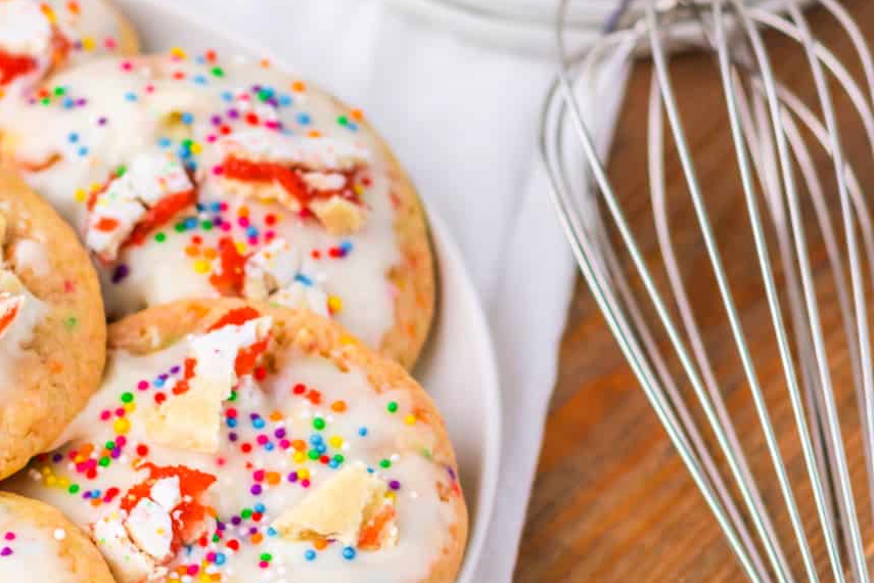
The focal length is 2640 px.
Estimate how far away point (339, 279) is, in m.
0.450
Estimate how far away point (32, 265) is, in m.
0.429
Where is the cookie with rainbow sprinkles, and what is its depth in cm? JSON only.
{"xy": [231, 191], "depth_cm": 45.4}
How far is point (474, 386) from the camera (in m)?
0.457
